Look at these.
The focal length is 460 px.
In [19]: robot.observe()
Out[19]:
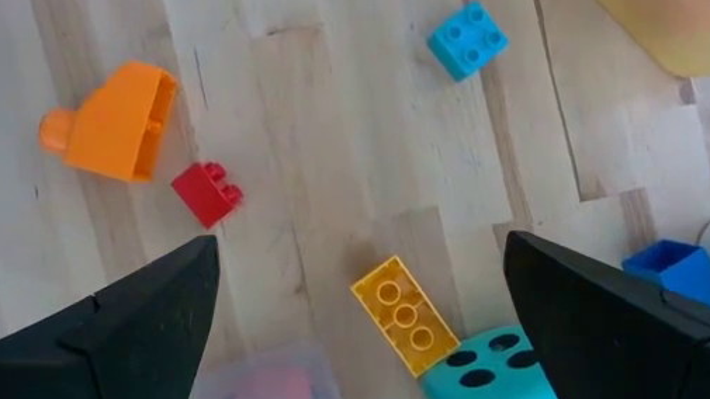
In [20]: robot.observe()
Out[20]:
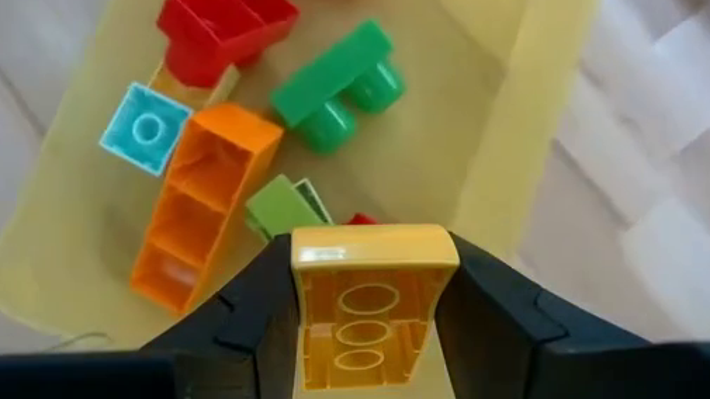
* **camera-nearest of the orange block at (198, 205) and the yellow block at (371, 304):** The yellow block
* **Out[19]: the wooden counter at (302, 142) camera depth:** 10.9 inches
